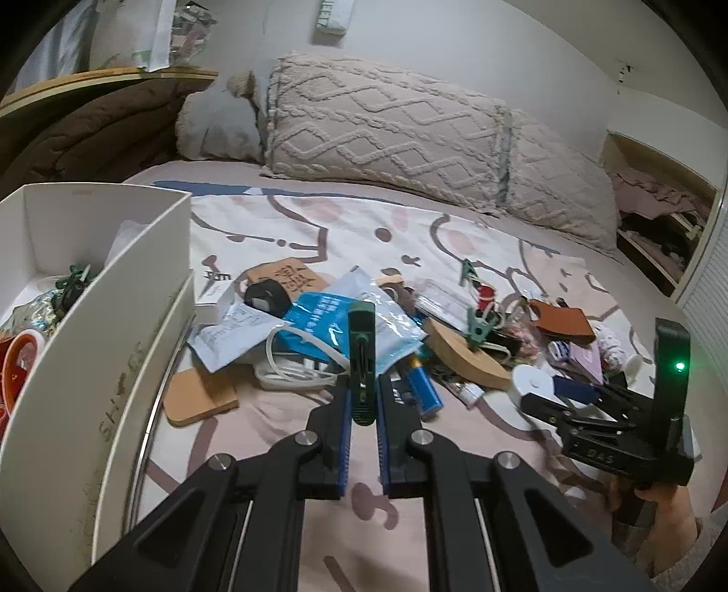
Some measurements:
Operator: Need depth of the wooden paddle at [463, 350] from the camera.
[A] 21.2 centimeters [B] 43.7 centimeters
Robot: [A] 21.2 centimeters
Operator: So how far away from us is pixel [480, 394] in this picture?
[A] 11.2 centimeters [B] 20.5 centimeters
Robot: [B] 20.5 centimeters
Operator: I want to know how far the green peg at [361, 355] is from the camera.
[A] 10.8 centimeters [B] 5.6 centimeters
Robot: [A] 10.8 centimeters
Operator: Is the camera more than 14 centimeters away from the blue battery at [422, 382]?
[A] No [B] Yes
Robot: [B] Yes
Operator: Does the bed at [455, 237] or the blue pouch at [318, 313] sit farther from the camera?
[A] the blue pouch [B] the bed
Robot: [B] the bed
